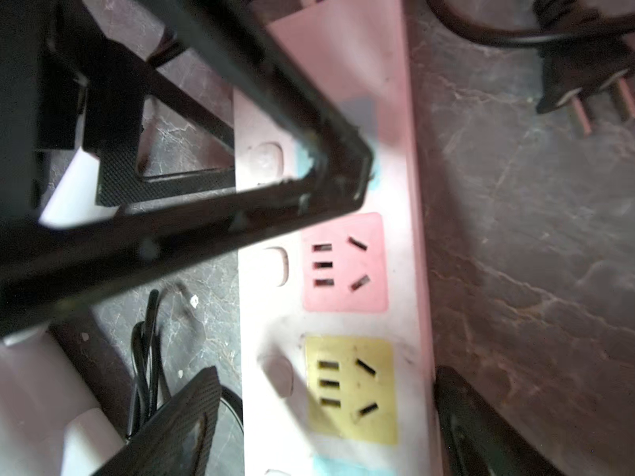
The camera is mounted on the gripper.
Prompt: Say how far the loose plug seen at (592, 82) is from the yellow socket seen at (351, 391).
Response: I'd say 12.9cm.

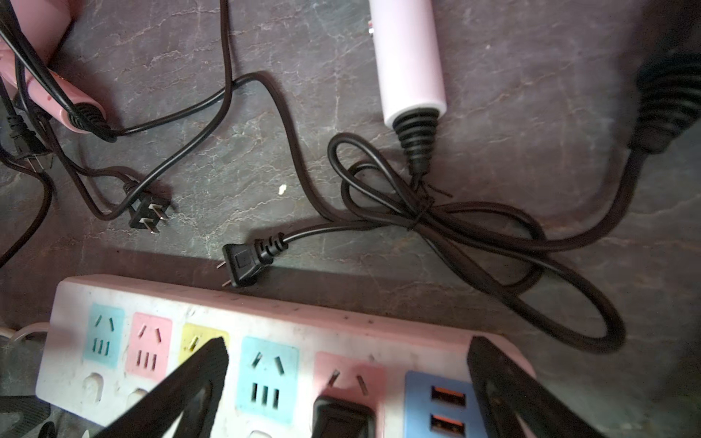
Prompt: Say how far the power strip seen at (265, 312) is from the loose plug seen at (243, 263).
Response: I'd say 3.8cm.

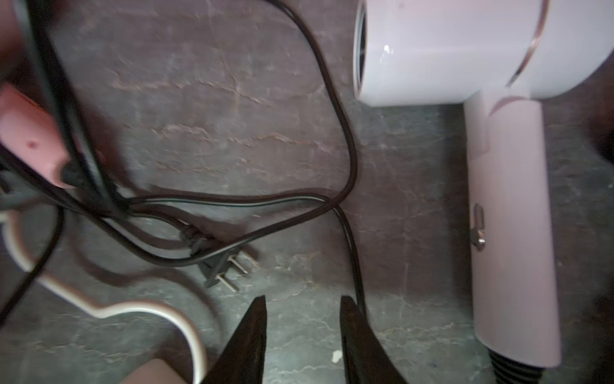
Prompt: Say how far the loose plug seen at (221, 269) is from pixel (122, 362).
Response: I'd say 8.6cm.

